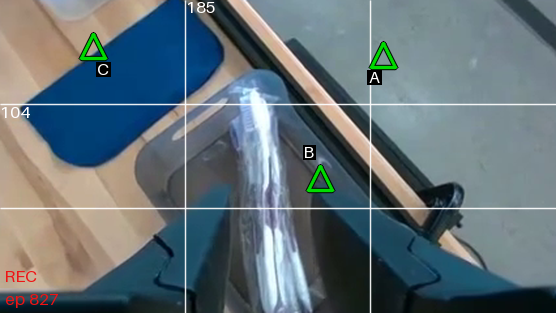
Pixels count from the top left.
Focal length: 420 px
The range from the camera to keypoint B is 38.1 cm.
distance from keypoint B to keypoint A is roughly 108.7 cm
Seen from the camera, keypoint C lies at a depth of 41.6 cm.
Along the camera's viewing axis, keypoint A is 137.1 cm out.
